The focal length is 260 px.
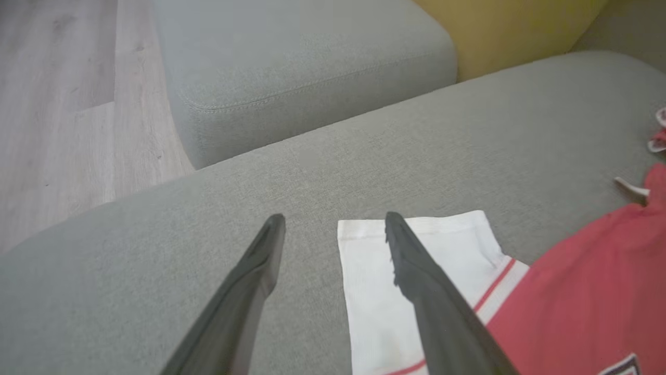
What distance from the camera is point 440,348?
0.061m

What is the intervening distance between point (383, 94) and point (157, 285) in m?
0.438

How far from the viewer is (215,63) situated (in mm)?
404

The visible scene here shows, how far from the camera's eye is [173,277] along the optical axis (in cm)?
21.0

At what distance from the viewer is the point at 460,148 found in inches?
11.05

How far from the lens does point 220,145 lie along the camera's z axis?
0.404 meters

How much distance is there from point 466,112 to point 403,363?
291mm

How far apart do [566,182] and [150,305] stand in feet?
1.332

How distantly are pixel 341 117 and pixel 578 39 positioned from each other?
0.615m

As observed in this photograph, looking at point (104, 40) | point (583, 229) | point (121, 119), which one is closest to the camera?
point (583, 229)

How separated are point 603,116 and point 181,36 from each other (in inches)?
26.69

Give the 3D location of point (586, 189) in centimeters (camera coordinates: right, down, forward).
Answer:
(26.2, -1.0, 25.1)

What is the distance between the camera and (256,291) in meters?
0.073

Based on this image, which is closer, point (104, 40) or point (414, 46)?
point (414, 46)

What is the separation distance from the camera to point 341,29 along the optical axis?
451 millimetres

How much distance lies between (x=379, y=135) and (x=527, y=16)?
1.373 ft

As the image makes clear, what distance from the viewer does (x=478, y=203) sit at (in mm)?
241

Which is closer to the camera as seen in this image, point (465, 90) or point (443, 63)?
point (465, 90)

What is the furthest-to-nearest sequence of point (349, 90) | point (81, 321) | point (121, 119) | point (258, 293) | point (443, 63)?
point (121, 119) → point (443, 63) → point (349, 90) → point (81, 321) → point (258, 293)

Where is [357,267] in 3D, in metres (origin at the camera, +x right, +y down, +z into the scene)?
(0.020, 0.057, 0.210)

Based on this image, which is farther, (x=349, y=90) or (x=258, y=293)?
(x=349, y=90)

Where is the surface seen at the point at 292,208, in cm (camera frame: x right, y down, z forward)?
(-3.8, 0.9, 24.2)

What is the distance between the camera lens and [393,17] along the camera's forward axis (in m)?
0.494
